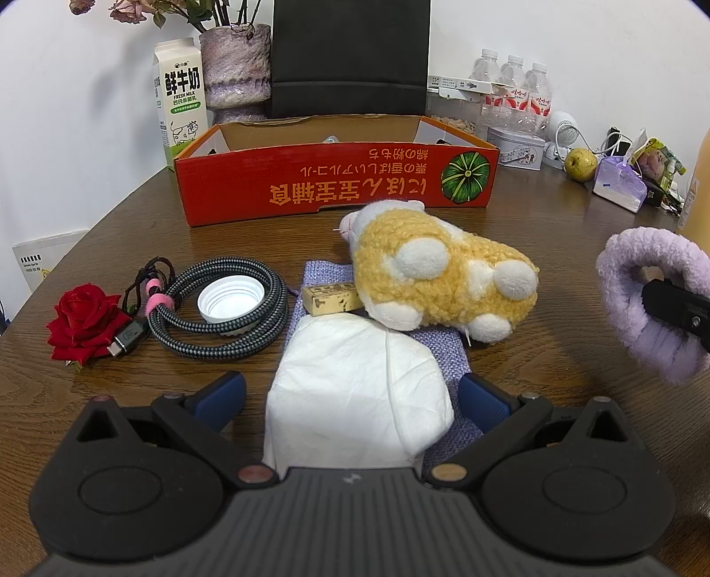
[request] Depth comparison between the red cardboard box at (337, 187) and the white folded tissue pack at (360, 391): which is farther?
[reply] the red cardboard box
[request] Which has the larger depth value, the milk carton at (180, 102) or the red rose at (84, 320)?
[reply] the milk carton
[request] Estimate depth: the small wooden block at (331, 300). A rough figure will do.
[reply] roughly 0.18 metres
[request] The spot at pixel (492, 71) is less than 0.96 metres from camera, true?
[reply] yep
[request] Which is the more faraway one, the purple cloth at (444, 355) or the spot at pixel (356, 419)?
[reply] the purple cloth at (444, 355)
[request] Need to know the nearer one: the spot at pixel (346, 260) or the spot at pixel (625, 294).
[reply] the spot at pixel (625, 294)
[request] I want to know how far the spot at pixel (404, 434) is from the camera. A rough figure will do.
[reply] roughly 0.12 metres
